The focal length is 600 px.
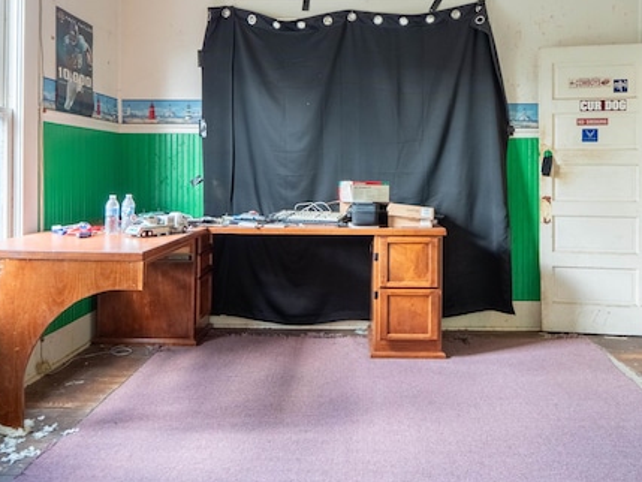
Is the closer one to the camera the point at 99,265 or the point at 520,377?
the point at 99,265

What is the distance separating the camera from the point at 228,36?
4.54 m

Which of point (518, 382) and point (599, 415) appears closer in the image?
point (599, 415)

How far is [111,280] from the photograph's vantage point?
265 centimetres

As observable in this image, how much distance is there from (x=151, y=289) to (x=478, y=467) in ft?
8.56

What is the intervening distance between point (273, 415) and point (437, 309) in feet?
4.51

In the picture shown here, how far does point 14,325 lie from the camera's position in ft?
8.87

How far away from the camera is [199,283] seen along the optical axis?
4.25 m

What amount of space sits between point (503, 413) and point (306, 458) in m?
1.06

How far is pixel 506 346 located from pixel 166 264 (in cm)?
241

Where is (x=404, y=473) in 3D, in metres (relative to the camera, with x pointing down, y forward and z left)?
(0.90, 2.30, -0.32)

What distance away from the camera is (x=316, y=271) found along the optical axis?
15.0ft

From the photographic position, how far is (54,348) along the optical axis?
12.2ft

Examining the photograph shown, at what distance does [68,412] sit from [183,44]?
2.87 m

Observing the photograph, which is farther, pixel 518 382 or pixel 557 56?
pixel 557 56

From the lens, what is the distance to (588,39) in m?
4.47

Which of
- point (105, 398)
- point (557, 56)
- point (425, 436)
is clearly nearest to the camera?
point (425, 436)

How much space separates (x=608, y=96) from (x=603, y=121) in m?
0.18

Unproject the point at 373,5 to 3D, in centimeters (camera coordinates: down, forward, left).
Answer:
(-176, 453, -40)

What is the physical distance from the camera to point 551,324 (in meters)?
4.46

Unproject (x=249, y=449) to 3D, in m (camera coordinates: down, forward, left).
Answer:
(0.88, 2.53, 0.30)

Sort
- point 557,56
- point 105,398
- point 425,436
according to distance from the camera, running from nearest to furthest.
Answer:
point 425,436, point 105,398, point 557,56

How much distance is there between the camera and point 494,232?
175 inches
